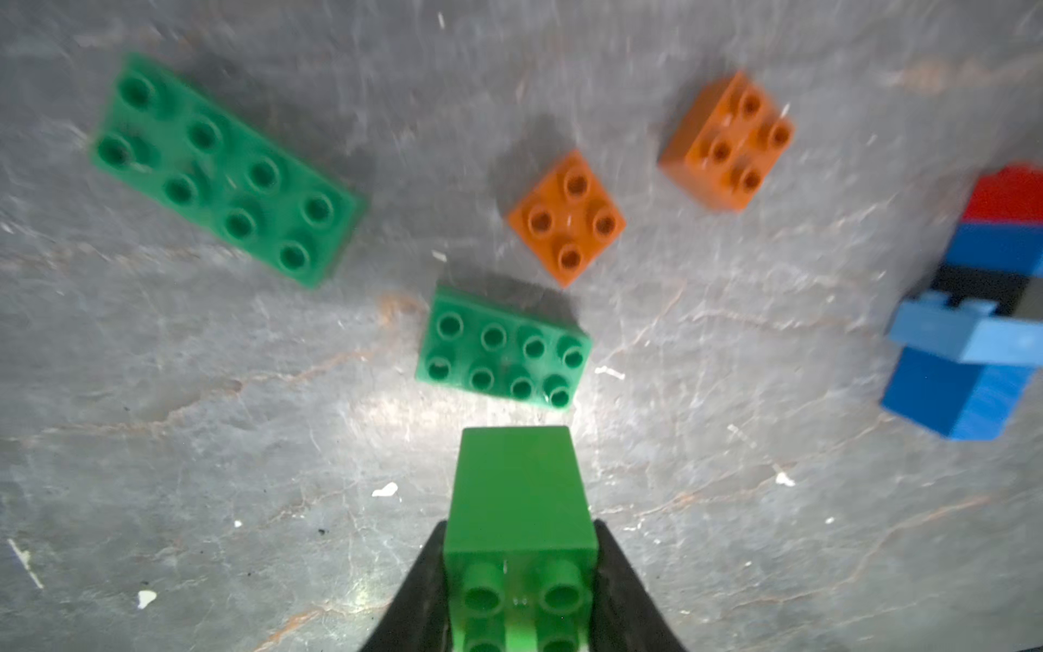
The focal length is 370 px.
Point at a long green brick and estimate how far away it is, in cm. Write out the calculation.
Location: (171, 143)
Opposite edges: (194, 222), (250, 128)
Apparent span = √((250 - 194)² + (222 - 128)²) = 109 px
Physical span ≈ 3.2 cm
Distance = focal length · physical span / apparent span = 370 · 3.2 / 109 = 10.9 cm
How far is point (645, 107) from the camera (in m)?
0.14
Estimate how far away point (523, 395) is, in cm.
14.1
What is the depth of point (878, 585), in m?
0.26
